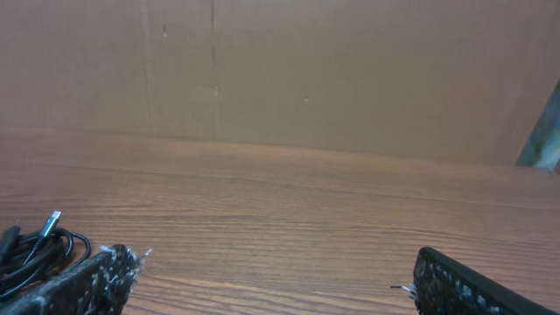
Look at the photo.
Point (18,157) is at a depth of 52.4 centimetres.
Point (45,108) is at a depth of 64.4 centimetres.
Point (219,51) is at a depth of 56.6 centimetres.
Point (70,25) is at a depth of 56.9 centimetres.
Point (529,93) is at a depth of 55.3 centimetres.
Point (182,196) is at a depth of 44.1 centimetres.
